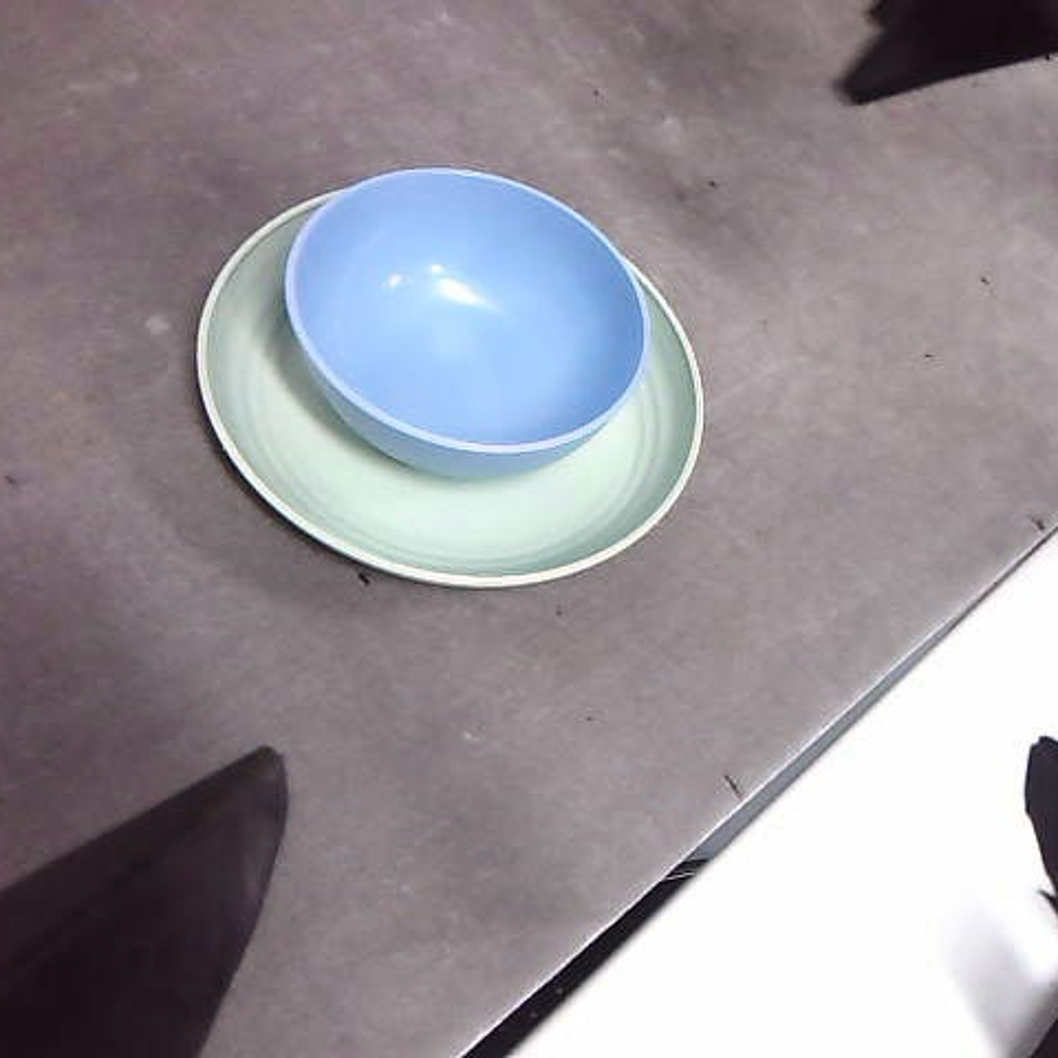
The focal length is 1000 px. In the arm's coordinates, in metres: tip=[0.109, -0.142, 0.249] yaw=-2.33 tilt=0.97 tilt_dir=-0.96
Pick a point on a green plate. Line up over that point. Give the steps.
Green plate: at (534, 527)
Where the gripper would land: (462, 1028)
Offset right in the picture ≈ 0.009 m
Offset up in the picture ≈ 0.178 m
Picture right, in the arm's axes = (cos(yaw), sin(yaw)) = (cos(-2.33), sin(-2.33)) = (-0.688, -0.725)
Picture up, in the arm's axes = (-sin(yaw), cos(yaw)) = (0.725, -0.688)
Move = offset right × picture right + offset up × picture up = 0.009 × (-0.688, -0.725) + 0.178 × (0.725, -0.688) = (0.123, -0.129) m
Goal = tip + move = (0.109, -0.142) + (0.123, -0.129) = (0.232, -0.271) m
Length of the move = √(0.123² + (-0.129)²) = 0.178 m
Lined up to begin with (within 0.02 m)? 0.178 ≥ 0.02, so no
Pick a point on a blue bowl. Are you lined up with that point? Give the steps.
Blue bowl: at (470, 320)
Where the gripper would land: (462, 1028)
Offset right in the picture ≈ -0.027 m
Offset up in the picture ≈ 0.275 m
Picture right, in the arm's axes = (cos(yaw), sin(yaw)) = (cos(-2.33), sin(-2.33)) = (-0.688, -0.725)
Picture up, in the arm's axes = (-sin(yaw), cos(yaw)) = (0.725, -0.688)
Move = offset right × picture right + offset up × picture up = -0.027 × (-0.688, -0.725) + 0.275 × (0.725, -0.688) = (0.218, -0.170) m
Goal = tip + move = (0.109, -0.142) + (0.218, -0.170) = (0.327, -0.312) m
Length of the move = √(0.218² + (-0.170)²) = 0.276 m
Lined up (within 0.02 m)? 0.276 ≥ 0.02, so no
